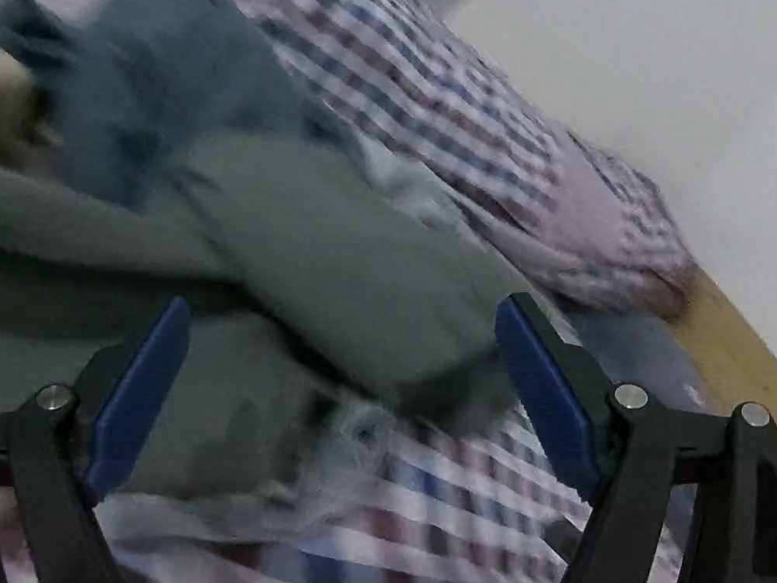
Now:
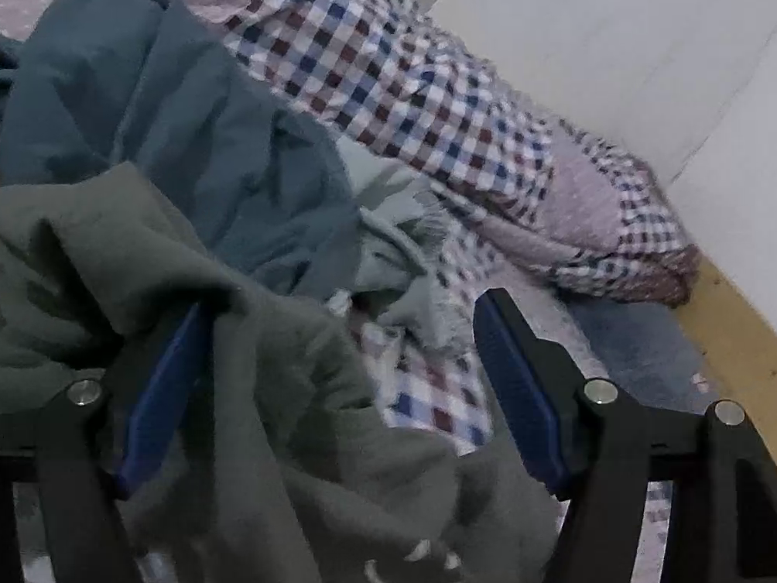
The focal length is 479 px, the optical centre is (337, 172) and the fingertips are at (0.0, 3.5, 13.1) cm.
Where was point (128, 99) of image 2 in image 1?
[182, 85]
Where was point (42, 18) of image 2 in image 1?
[88, 1]
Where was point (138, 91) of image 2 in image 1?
[191, 78]
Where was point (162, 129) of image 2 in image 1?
[213, 116]
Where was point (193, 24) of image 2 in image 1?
[237, 14]
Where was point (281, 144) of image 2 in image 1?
[313, 138]
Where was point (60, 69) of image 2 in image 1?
[123, 50]
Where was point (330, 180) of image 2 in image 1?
[357, 175]
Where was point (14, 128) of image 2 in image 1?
[80, 102]
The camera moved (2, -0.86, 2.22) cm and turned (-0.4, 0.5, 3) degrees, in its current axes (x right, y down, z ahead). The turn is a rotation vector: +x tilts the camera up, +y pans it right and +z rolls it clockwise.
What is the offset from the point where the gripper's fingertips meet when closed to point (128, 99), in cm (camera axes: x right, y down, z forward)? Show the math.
Same point in image 1: (182, 85)
Lens distortion: too large to triangulate
Estimated depth ≈ 25.0 cm
Right of the camera ≈ -11.8 cm
Down from the camera ≈ -4.1 cm
From the fingertips = (right, down, depth) − fingertips = (-11.8, -4.1, 25.0) − (0.0, 3.5, 13.1) = (-11.8, -7.6, 11.9) cm
Would the fingertips close on that exact spot? no
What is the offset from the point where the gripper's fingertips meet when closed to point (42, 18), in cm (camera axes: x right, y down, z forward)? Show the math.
Same point in image 1: (88, 1)
Lens distortion: too large to triangulate
Estimated depth ≈ 23.2 cm
Right of the camera ≈ -17.4 cm
Down from the camera ≈ -9.1 cm
From the fingertips = (right, down, depth) − fingertips = (-17.4, -9.1, 23.2) − (0.0, 3.5, 13.1) = (-17.4, -12.6, 10.1) cm
Would the fingertips close on that exact spot? no
